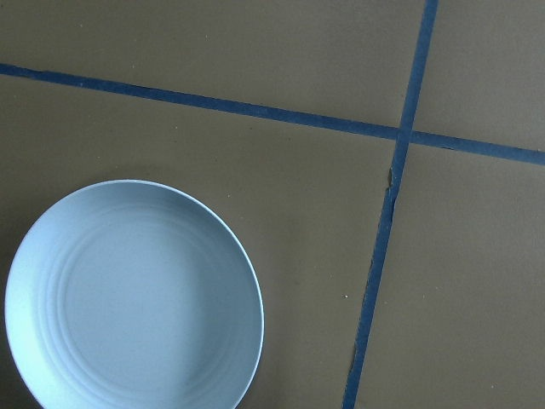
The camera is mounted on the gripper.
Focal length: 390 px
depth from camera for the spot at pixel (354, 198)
13.2 in.
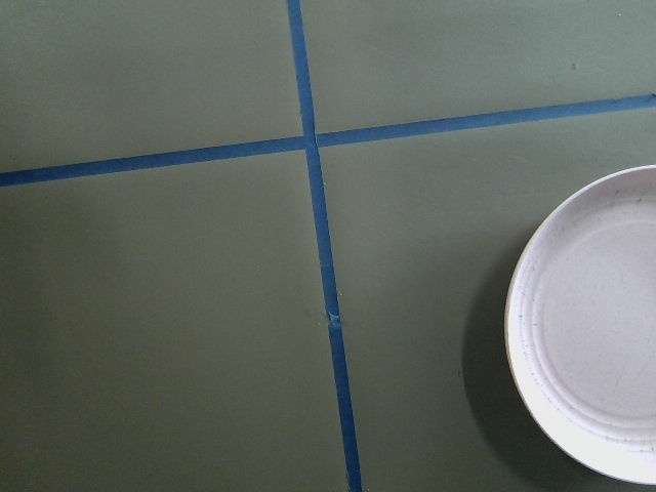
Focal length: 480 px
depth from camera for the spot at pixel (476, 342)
14.4 in.
